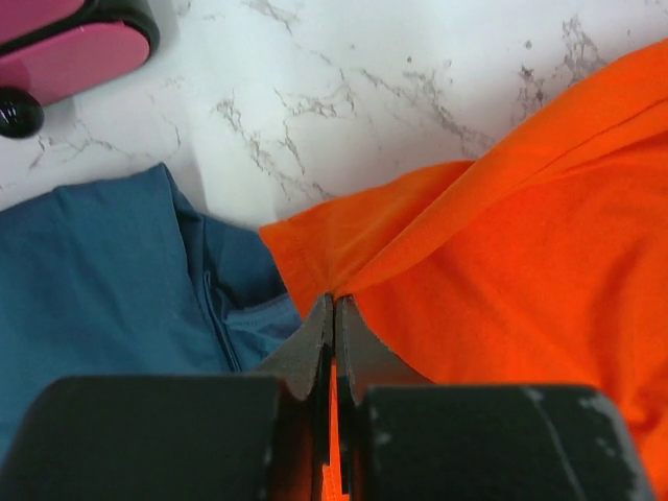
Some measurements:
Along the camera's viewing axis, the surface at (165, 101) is 27.5 centimetres out.
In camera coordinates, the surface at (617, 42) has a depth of 26.8 centimetres.
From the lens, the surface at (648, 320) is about 23.9 centimetres away.
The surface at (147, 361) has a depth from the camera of 24.9 centimetres.
